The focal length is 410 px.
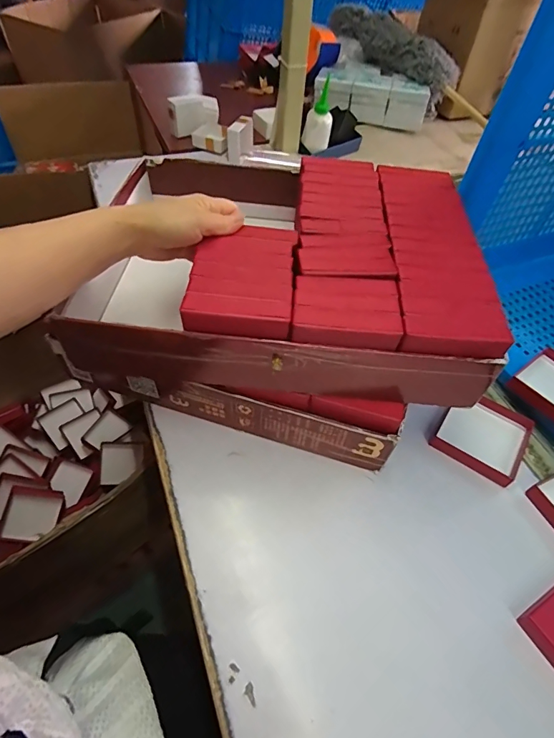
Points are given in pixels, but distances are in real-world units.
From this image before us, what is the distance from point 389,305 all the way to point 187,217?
0.192m

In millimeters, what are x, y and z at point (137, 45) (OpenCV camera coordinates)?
(-601, -1391, 1779)

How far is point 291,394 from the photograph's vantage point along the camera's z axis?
0.407m

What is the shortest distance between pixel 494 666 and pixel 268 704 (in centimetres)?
20.0

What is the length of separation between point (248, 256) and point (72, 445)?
777 millimetres

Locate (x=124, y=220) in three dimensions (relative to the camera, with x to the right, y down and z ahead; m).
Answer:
(-0.127, -0.123, 0.343)

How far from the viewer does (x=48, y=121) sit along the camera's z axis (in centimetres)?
126.2

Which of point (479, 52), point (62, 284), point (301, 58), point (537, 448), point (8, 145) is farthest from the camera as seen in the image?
point (8, 145)

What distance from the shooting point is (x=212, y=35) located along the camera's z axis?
144.8 centimetres

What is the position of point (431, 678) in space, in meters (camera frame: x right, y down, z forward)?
(0.138, 0.275, 0.369)

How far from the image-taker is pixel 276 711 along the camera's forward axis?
0.327 metres

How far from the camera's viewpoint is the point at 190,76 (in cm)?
131.6

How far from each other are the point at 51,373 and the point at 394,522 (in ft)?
3.036

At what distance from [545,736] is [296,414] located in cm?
32.7

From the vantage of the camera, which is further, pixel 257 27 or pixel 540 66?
pixel 257 27

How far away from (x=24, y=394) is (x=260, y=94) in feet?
3.332

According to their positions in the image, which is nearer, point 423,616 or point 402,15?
point 423,616

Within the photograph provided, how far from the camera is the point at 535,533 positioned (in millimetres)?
424

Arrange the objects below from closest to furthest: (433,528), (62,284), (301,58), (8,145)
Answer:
(62,284), (433,528), (301,58), (8,145)

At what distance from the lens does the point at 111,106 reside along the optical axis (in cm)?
128.0

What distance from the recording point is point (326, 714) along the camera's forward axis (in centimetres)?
33.1

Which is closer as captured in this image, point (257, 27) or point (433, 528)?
point (433, 528)

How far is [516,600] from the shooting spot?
0.388 meters
